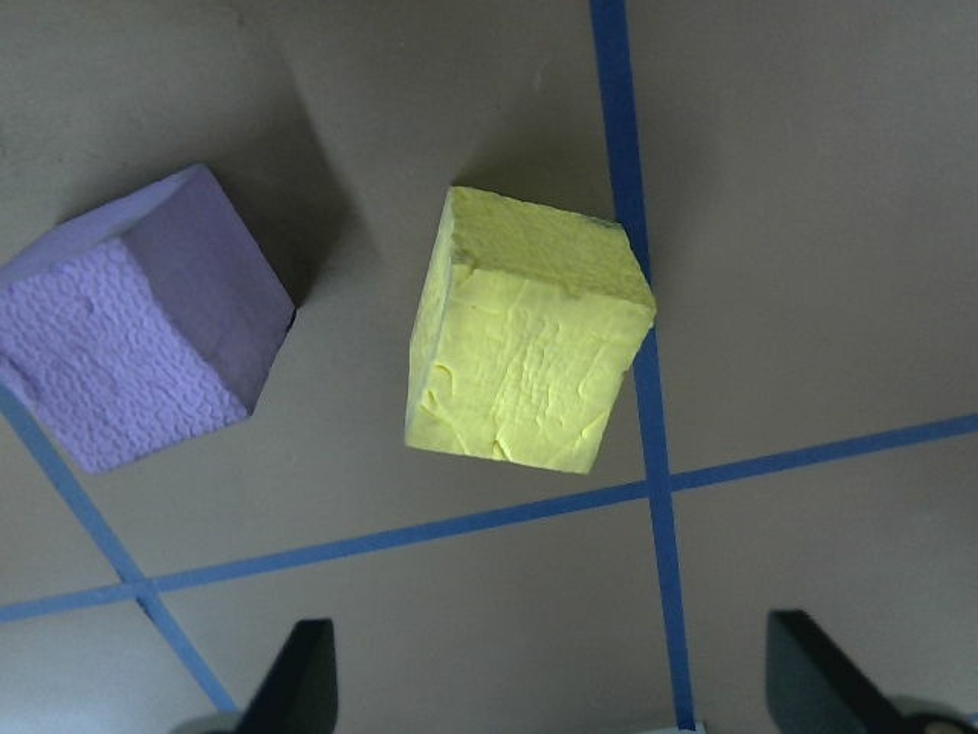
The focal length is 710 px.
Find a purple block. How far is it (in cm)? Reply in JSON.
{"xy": [138, 321], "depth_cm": 18.0}
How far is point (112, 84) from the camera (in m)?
0.210
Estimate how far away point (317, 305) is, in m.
0.251
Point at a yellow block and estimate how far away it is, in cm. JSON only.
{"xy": [527, 329], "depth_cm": 18.9}
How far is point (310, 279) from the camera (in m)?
0.246
